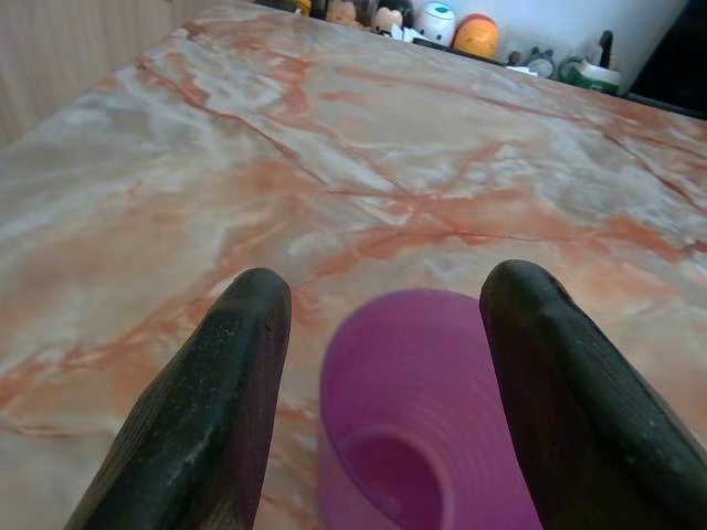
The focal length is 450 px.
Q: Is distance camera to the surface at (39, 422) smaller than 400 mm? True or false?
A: True.
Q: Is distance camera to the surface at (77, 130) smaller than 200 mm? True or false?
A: False.
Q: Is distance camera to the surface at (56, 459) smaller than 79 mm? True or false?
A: False.
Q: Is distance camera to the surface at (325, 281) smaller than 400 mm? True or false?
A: True.
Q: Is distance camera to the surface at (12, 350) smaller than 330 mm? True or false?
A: True.
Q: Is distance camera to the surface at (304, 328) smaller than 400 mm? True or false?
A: True.
